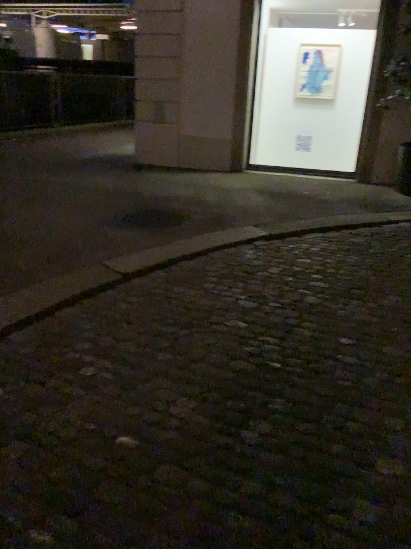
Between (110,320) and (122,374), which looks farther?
(110,320)

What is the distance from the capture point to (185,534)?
1.54 meters

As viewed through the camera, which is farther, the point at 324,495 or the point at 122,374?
the point at 122,374

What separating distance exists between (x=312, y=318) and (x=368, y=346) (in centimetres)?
40

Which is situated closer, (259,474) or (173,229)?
(259,474)

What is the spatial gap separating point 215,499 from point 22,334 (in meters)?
1.56

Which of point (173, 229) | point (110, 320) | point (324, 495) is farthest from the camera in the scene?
point (173, 229)

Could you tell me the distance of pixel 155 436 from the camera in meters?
1.96

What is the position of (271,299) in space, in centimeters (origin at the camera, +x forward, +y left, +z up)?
(316, -42, -16)

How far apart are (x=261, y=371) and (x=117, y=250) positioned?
1.89 m

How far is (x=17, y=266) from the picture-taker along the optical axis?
11.3 ft

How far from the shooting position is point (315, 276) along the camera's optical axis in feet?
11.6

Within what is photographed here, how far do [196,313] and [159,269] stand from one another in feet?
2.53

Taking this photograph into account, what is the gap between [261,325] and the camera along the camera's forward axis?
284 cm

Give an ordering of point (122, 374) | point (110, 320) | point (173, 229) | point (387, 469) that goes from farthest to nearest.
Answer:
point (173, 229)
point (110, 320)
point (122, 374)
point (387, 469)

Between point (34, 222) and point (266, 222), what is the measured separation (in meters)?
2.14

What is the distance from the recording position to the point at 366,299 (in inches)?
124

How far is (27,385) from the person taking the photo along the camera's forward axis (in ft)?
7.50

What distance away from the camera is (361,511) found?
1610mm

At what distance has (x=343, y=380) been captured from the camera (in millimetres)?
2315

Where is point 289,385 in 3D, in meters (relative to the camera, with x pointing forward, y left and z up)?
(2.29, -0.39, -0.51)

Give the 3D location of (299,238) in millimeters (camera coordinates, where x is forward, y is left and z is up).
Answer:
(4331, -821, 312)

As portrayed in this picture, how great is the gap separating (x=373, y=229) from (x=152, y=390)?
3119mm
